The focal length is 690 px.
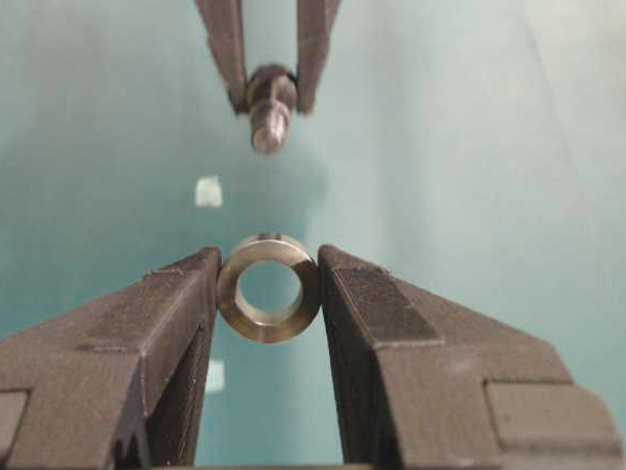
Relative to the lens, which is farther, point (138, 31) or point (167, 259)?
point (138, 31)

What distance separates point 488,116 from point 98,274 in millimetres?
177

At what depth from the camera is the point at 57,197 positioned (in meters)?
0.252

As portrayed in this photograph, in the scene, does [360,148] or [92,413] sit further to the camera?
[360,148]

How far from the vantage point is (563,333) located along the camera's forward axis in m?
0.245

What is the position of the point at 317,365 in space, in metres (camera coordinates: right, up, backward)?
(0.002, -0.043, -0.227)

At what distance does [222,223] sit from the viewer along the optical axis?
254 mm

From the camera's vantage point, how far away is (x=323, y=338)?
23.2 centimetres

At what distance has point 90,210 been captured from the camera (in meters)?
0.251

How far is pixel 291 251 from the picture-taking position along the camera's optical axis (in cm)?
16.1

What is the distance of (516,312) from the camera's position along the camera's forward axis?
247mm

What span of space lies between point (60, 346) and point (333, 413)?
145mm

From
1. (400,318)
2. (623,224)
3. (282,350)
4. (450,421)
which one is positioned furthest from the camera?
(623,224)

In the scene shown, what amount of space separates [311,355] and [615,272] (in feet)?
0.398

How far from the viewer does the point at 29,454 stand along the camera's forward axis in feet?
0.220

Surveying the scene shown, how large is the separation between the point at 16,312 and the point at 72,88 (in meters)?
0.106

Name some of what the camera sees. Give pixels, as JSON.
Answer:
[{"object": "small silvery metal ring washer", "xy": [269, 287]}]

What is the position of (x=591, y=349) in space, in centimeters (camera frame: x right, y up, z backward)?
(9.7, -4.0, -24.2)
